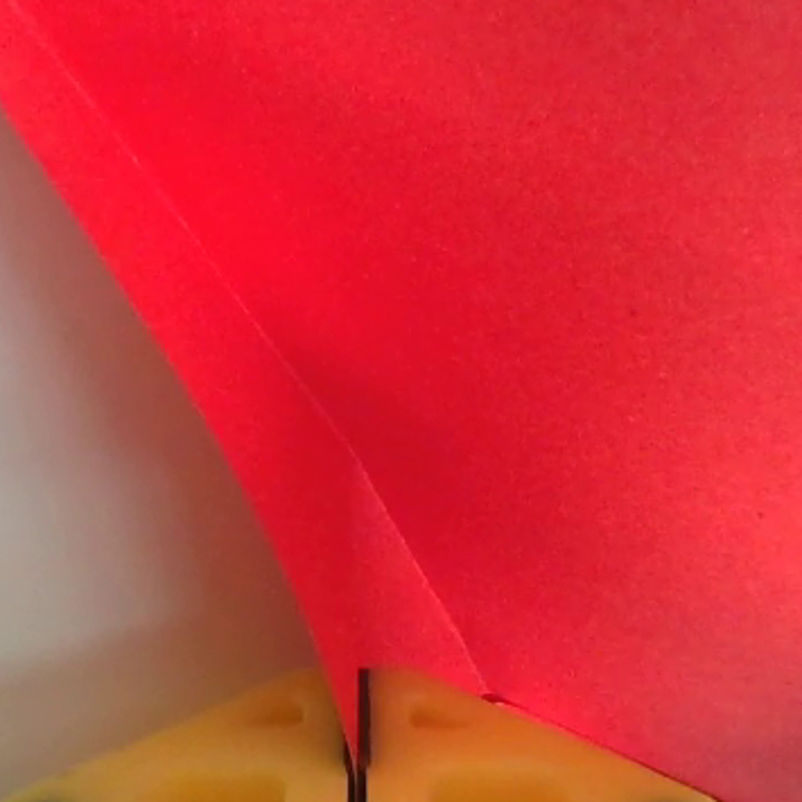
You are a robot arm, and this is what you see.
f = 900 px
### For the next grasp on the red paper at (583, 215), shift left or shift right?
Right.

